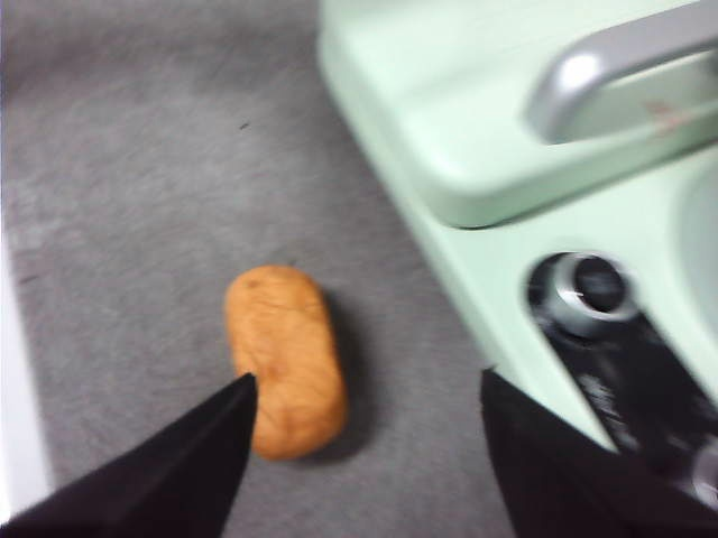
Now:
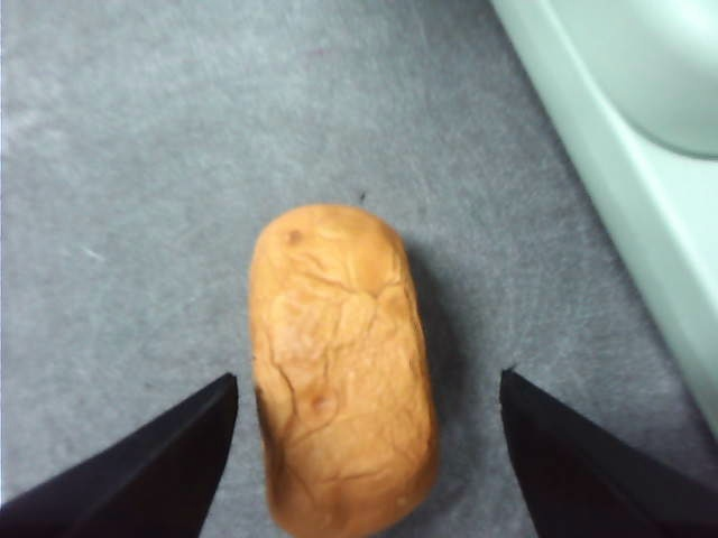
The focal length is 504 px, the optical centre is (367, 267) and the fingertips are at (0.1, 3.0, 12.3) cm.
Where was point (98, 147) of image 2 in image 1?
[107, 241]
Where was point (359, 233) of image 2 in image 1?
[292, 279]
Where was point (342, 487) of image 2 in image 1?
[290, 414]
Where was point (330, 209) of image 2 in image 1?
[273, 267]
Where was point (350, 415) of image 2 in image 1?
[292, 375]
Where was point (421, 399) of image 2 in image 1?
[333, 365]
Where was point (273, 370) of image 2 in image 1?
[246, 355]
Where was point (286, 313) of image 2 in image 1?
[252, 324]
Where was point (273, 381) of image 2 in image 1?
[247, 361]
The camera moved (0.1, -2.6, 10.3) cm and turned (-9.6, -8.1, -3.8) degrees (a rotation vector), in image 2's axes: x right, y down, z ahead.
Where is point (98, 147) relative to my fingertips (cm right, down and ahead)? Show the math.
Match in image 1: (107, 241)
Lens distortion: small
With the camera's turn undone = (107, 241) rotated by (9.6, 8.1, 3.8) degrees = (191, 144)
Shift in x = 191 - 98 = 93 px
Pixels from centre = 191 - 367 = -176 px
Depth = (focal length × move right - pixels from centre × move ahead) / shift = (504 × 0.1 - (-176) × 10.3) / 93 = (50.4 - (-1812.8)) / 93 = 1863.2 / 93 = 20.0 cm
Right of the camera = (x - centre x) × depth / focal length = (98 - 367) × 20.0 / 504 = -10.7 cm
Down from the camera = (y - centre y) × depth / focal length = (147 - 267) × 20.0 / 504 = -4.8 cm
Offset = (right, down, depth) - fingertips = (-10.7, -4.8, 20.0) - (0.1, 3.0, 12.3) = (-10.8, -7.8, 7.7) cm
Would closing now pinch that exact spot? no
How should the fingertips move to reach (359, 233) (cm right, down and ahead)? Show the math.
Match in image 1: (292, 279)
Lens distortion: small
With the camera's turn undone = (292, 279) rotated by (9.6, 8.1, 3.8) degrees = (366, 192)
Shift in y = 192 - 233 = -41 px
Pixels from centre = 192 - 267 = -75 px
Depth = (focal length × move down - pixels from centre × move ahead) / shift = (504 × (-2.6) - (-75) × 10.3) / (-41) = (-1310.4 - (-772.5)) / (-41) = -537.9 / (-41) = 13.1 cm
Right of the camera = (x - centre x) × depth / focal length = (359 - 367) × 13.1 / 504 = -0.2 cm
Down from the camera = (y - centre y) × depth / focal length = (233 - 267) × 13.1 / 504 = -0.9 cm
Offset = (right, down, depth) - fingertips = (-0.2, -0.9, 13.1) - (0.1, 3.0, 12.3) = (-0.3, -3.9, 0.8) cm
Would closing now pinch that exact spot? no
